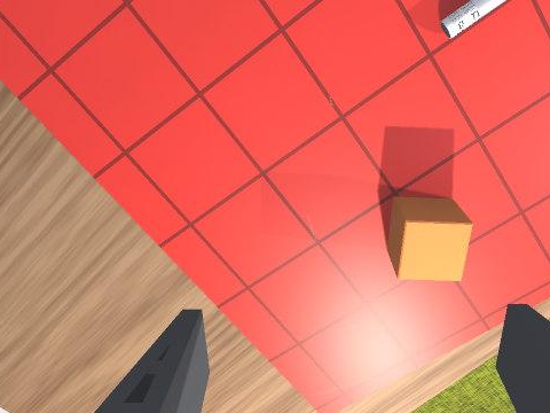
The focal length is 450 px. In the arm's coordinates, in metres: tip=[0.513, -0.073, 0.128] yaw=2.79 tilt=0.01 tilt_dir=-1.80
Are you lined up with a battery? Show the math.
Battery: pixel (468, 15)
Where the gripper would land: (321, 134)
Offset right in the image ≈ 0.077 m
Offset up in the image ≈ 0.063 m
Image right, in the arm's axes = (cos(yaw), sin(yaw)) = (cos(2.79), sin(2.79)) = (-0.939, 0.344)
Image up, in the arm's axes = (-sin(yaw), cos(yaw)) = (-0.344, -0.939)
Move = offset right × image right + offset up × image up = 0.077 × (-0.939, 0.344) + 0.063 × (-0.344, -0.939) = (-0.094, -0.033) m
Target = tip + move = (0.513, -0.073) + (-0.094, -0.033) = (0.419, -0.106) m
Distance to move = √((-0.094)² + (-0.033)²) = 0.100 m
Lined up (within 0.02 m)? 0.100 ≥ 0.02, so no
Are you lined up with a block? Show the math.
Block: pixel (427, 239)
Where the gripper would land: (321, 134)
Offset right in the image ≈ 0.058 m
Offset up in the image ≈ -0.052 m
Image right, in the arm's axes = (cos(yaw), sin(yaw)) = (cos(2.79), sin(2.79)) = (-0.939, 0.344)
Image up, in the arm's axes = (-sin(yaw), cos(yaw)) = (-0.344, -0.939)
Move = offset right × image right + offset up × image up = 0.058 × (-0.939, 0.344) + (-0.052) × (-0.344, -0.939) = (-0.037, 0.069) m
Target = tip + move = (0.513, -0.073) + (-0.037, 0.069) = (0.476, -0.004) m
Distance to move = √((-0.037)² + 0.069²) = 0.078 m
Lined up (within 0.02 m)? 0.078 ≥ 0.02, so no
